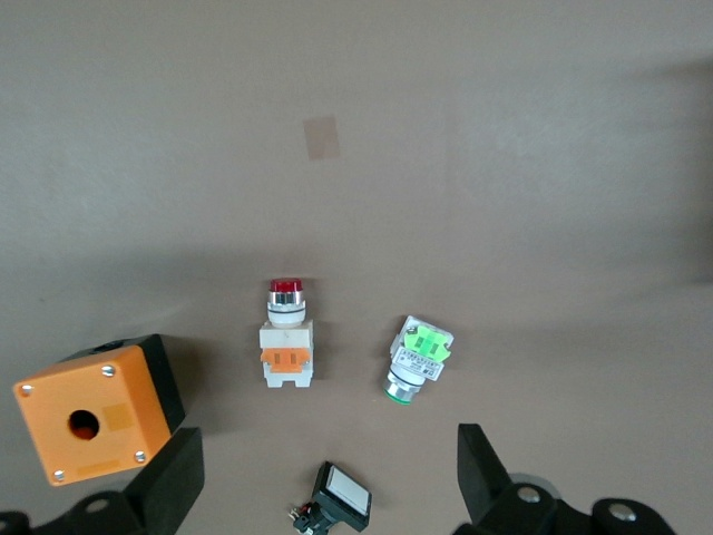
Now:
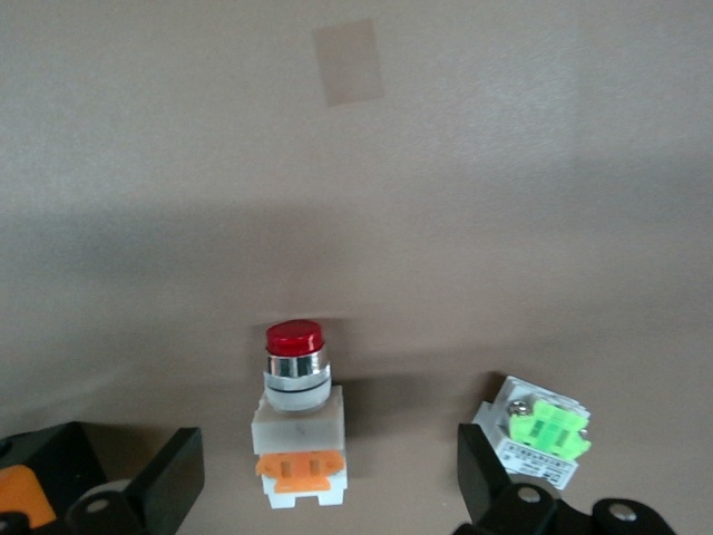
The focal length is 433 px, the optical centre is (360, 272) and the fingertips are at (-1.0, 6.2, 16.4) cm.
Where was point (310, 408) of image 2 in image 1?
[292, 323]
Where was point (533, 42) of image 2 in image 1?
[422, 130]
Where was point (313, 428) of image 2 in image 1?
[294, 335]
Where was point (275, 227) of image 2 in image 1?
[278, 225]
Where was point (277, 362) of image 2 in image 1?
[275, 296]
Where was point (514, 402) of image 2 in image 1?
[408, 328]
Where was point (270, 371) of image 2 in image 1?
[271, 301]
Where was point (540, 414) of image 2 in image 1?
[421, 333]
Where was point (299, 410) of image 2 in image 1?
[286, 323]
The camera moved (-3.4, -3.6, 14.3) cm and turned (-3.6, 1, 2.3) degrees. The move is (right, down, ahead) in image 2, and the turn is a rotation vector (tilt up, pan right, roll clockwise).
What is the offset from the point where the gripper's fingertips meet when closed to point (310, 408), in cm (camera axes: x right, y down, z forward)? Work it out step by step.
Same point in image 1: (292, 323)
Lens distortion: small
Without the rotation = (292, 323) rotated by (3.6, -1, -2.3) degrees = (286, 299)
Disparity in y = 299 - 408 = -109 px
Pixels from centre = 299 - 272 = 27 px
Depth = (focal length * move down - pixels from centre * move ahead) / disparity = (433 * (-3.6) - 27 * 14.3) / (-109) = (-1558.8 - 386.1) / (-109) = -1944.9 / (-109) = 17.8 cm
Right of the camera = (x - centre x) * depth / focal length = (310 - 360) * 17.8 / 433 = -2.1 cm
Down from the camera = (y - centre y) * depth / focal length = (408 - 272) * 17.8 / 433 = 5.6 cm
From the fingertips = (right, down, depth) - fingertips = (-2.1, 5.6, 17.8) - (-1.0, 6.2, 16.4) = (-1.1, -0.6, 1.4) cm
Is that point where the fingertips would close? no
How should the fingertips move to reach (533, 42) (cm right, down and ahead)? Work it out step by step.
Same point in image 1: (422, 130)
Lens distortion: small
Without the rotation = (422, 130) rotated by (3.6, -1, -2.3) degrees = (409, 97)
Disparity in x = 409 - 533 = -124 px
Pixels from centre = 409 - 360 = 49 px
Depth = (focal length * move right - pixels from centre * move ahead) / disparity = (433 * (-3.4) - 49 * 14.3) / (-124) = (-1472.2 - 700.7) / (-124) = -2172.9 / (-124) = 17.5 cm
Right of the camera ~ 7.1 cm
Down from the camera ~ -9.4 cm
From the fingertips = (right, down, depth) - fingertips = (7.1, -9.4, 17.5) - (-1.0, 6.2, 16.4) = (8.1, -15.6, 1.1) cm
Is that point where the fingertips would close? no
